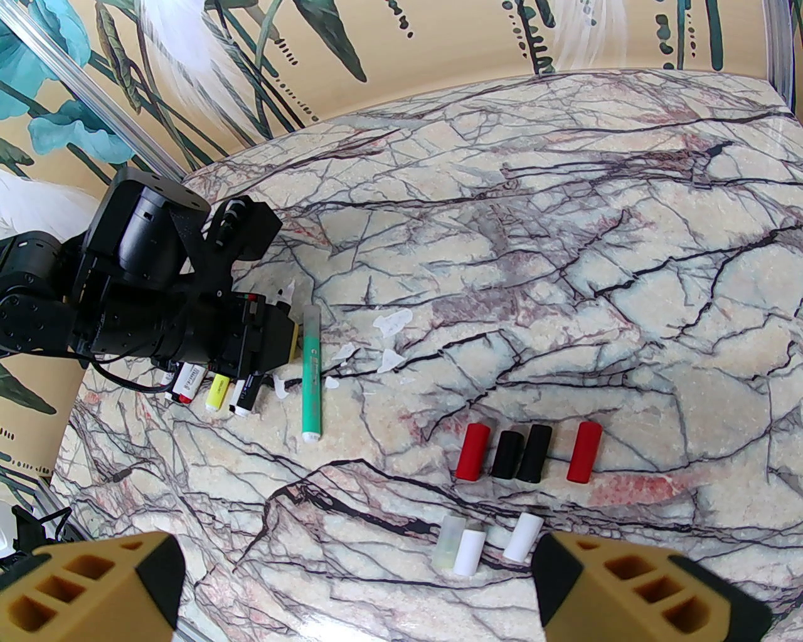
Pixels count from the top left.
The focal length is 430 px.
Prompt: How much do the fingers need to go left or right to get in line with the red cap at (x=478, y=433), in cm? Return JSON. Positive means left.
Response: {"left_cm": -7.4}

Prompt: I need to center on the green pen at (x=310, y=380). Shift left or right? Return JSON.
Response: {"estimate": "left"}

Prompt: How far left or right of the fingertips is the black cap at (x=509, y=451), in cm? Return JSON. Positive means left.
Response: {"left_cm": -9.2}

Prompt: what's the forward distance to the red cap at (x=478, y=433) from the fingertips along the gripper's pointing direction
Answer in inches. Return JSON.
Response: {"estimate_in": 5.8}

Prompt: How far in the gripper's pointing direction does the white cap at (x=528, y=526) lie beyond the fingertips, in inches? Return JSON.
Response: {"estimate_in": 3.2}

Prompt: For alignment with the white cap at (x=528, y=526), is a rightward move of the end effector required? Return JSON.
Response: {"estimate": true}

